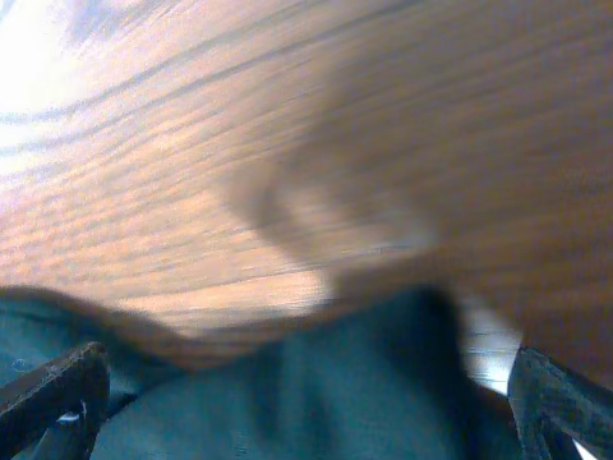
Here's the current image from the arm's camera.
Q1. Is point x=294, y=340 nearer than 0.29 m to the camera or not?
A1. yes

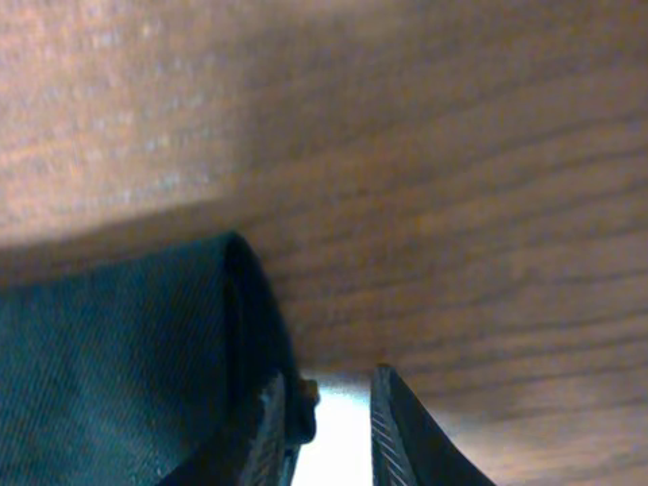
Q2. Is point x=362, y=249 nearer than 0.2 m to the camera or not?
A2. yes

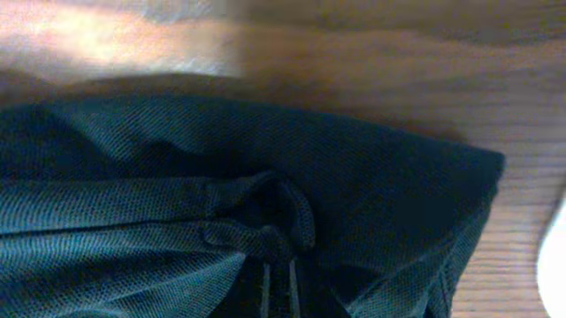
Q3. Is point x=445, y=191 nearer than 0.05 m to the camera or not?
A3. no

